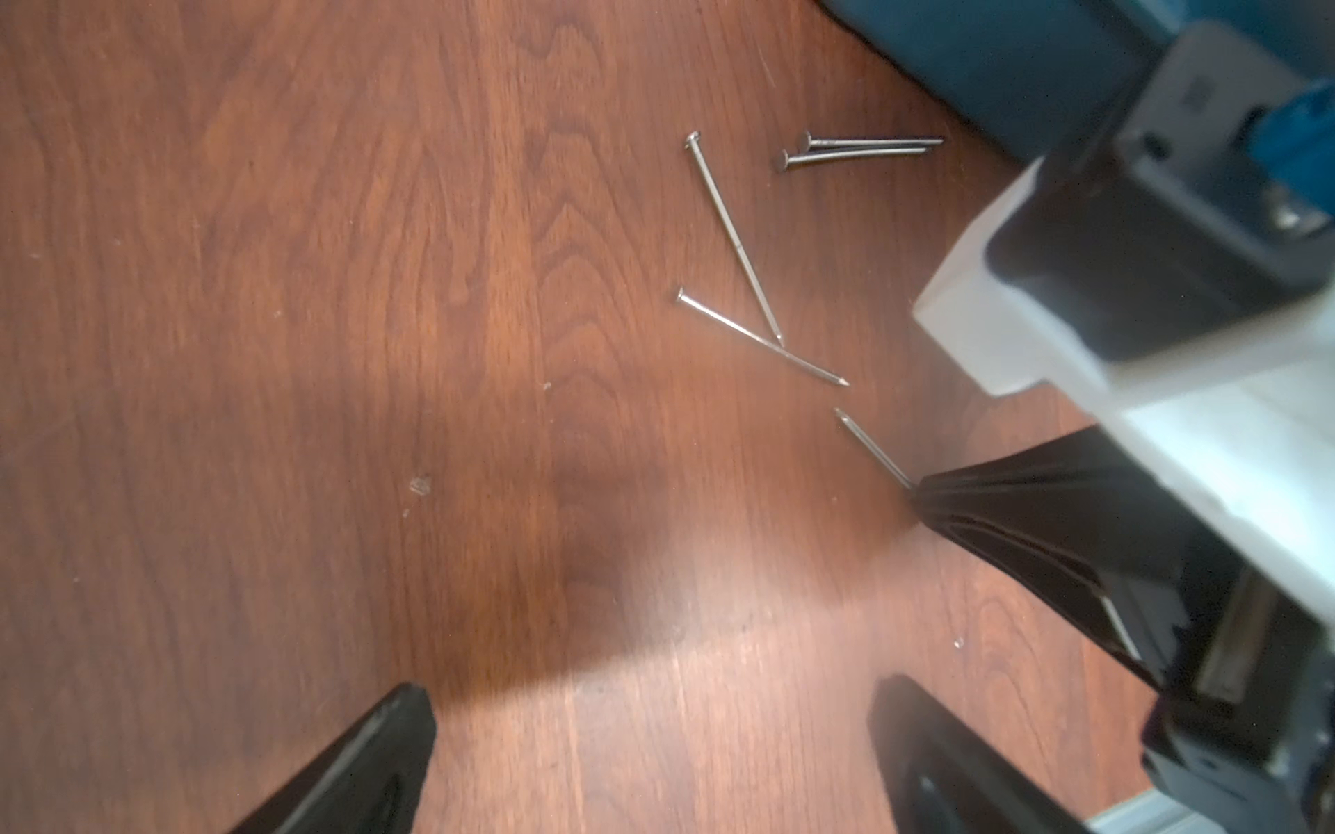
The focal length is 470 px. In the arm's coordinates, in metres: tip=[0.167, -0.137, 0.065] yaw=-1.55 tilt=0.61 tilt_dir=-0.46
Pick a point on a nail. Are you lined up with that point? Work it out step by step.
Nail: pixel (692, 140)
Spot straight below the gripper: (605, 603)
Gap right in the image ≈ 0.029 m
Gap up in the image ≈ 0.145 m
Image right, in the arm's axes = (cos(yaw), sin(yaw)) = (cos(-1.55), sin(-1.55)) = (0.021, -1.000)
Image up, in the arm's axes = (-sin(yaw), cos(yaw)) = (1.000, 0.021)
Move = gap right × image right + gap up × image up = 0.029 × (0.021, -1.000) + 0.145 × (1.000, 0.021) = (0.146, -0.026) m
New position = tip + move = (0.167, -0.137) + (0.146, -0.026) = (0.313, -0.163) m
Distance to move = √(0.146² + (-0.026)²) = 0.148 m
Lined up (within 0.02 m)? 0.148 ≥ 0.02, so no
